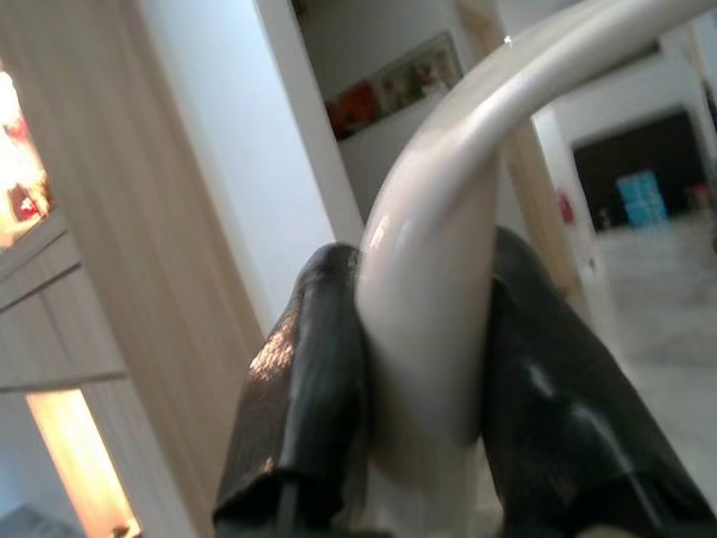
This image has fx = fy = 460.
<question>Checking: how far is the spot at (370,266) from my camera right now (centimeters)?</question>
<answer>6.3 cm</answer>
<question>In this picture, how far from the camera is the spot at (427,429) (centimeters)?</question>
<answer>7.0 cm</answer>
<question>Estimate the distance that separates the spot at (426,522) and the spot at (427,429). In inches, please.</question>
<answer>0.8 in</answer>
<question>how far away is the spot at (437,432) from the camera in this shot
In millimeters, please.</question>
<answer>70 mm</answer>
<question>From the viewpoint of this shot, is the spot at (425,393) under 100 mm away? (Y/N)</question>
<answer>Y</answer>
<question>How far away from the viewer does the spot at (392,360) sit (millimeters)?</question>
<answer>67 mm</answer>
